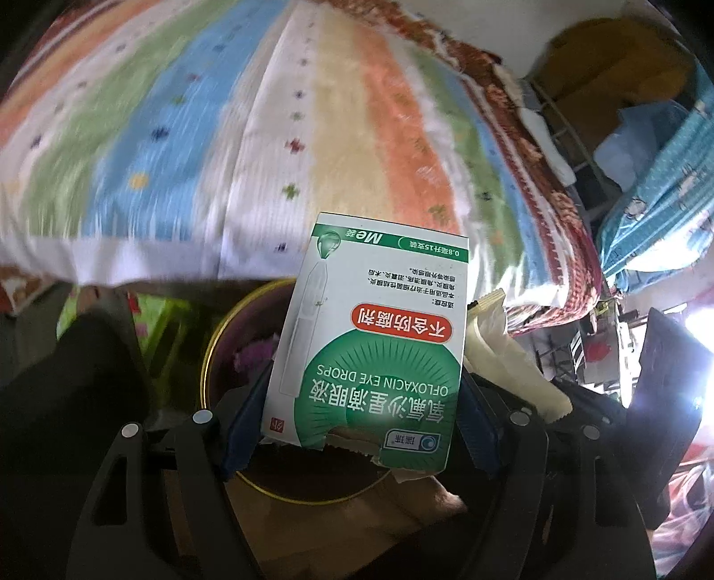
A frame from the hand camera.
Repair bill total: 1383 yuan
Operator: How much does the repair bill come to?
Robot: The repair bill comes to 1383 yuan.
Operator: is point 267,236 closer than 400 mm to the camera
True or false?
Robot: true
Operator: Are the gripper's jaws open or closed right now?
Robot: Closed around something
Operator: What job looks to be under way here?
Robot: Moving a small box
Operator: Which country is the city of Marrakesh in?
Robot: Marrakesh is in Morocco.
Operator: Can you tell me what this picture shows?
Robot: A gripper holds a green and white box of ofloxacin eye drops above a round container, with a striped, colourful cloth spread out behind it.
Operator: Range to the point @ 568,132?
Robot: I'd say 770 mm.
